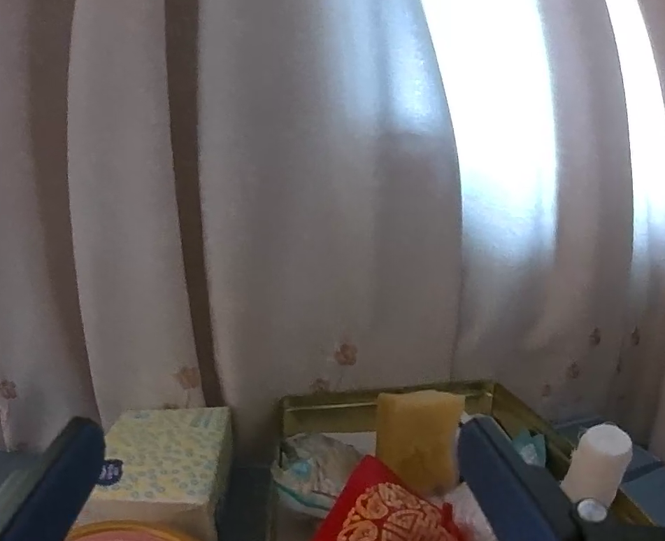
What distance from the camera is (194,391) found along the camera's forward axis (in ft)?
1.050

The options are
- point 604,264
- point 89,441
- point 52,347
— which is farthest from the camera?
point 604,264

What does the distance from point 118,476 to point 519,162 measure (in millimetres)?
369

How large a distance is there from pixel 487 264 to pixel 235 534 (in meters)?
0.276

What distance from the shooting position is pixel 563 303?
1.126 feet

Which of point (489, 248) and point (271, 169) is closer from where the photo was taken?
point (271, 169)

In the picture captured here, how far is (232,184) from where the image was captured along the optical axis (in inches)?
11.71

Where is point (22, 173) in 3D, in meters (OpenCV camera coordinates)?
(-0.234, -0.080, 0.260)

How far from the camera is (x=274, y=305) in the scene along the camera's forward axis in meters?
0.322

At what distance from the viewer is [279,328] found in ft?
1.074

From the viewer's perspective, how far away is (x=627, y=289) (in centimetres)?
34.3

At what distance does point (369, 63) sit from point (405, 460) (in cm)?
26.9

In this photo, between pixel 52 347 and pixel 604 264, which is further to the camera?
pixel 604 264

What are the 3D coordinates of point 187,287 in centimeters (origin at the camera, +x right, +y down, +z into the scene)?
(-10.9, 1.2, 30.8)

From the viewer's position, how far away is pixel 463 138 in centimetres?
31.9

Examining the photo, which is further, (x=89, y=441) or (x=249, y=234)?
(x=249, y=234)

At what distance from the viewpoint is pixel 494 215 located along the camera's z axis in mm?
328

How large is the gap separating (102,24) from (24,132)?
0.104 metres

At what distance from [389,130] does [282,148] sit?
79mm

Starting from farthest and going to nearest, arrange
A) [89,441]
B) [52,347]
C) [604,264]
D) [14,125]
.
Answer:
[604,264] > [52,347] > [14,125] > [89,441]

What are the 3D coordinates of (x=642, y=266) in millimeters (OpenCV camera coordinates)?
(315, -10, 349)

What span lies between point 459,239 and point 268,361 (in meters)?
0.179

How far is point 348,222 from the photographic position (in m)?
0.316
